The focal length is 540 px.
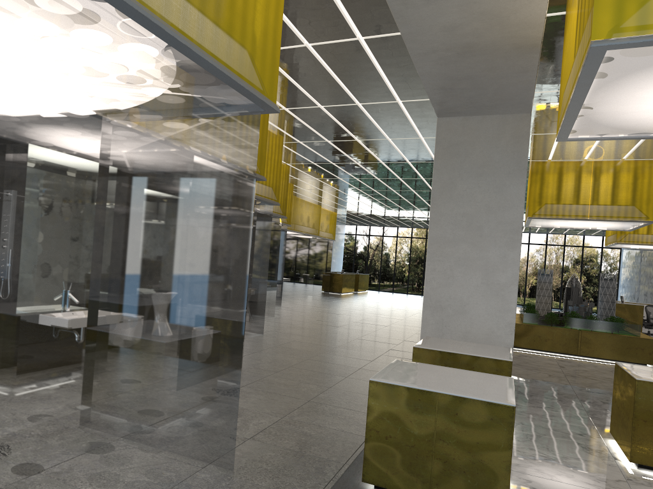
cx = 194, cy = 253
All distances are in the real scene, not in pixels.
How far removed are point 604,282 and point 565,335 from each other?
3318 mm

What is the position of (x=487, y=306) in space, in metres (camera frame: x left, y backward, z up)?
(-5.57, -10.35, -1.02)

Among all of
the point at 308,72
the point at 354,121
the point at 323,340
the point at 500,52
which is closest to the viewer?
the point at 500,52

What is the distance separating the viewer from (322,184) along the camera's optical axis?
25.6m

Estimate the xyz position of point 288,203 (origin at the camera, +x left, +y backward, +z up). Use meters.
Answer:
(-4.46, -25.71, 2.34)

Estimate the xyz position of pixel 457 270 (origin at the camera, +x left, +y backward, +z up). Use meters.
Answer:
(-5.14, -10.63, -0.35)

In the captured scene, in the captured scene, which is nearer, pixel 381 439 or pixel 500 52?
pixel 381 439

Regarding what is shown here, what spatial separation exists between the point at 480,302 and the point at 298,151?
9.13 meters

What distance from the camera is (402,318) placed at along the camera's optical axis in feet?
80.8

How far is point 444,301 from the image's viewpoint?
10729 millimetres

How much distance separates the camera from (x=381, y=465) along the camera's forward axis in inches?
214

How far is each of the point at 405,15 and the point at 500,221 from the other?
17.8 feet

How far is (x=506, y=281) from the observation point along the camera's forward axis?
10.2m

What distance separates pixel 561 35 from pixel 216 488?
8.04m

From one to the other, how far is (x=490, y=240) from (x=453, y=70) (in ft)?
12.1

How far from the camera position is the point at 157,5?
3.83m

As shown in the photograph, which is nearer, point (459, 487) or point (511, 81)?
point (459, 487)

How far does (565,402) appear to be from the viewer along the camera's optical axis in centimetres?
1033

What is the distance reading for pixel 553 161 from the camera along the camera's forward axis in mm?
16542

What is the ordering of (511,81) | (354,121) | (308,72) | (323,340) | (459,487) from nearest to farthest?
(459,487) → (511,81) → (308,72) → (354,121) → (323,340)

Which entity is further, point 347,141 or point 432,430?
point 347,141

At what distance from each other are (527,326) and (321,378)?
1009 cm

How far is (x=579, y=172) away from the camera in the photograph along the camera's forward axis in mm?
16197
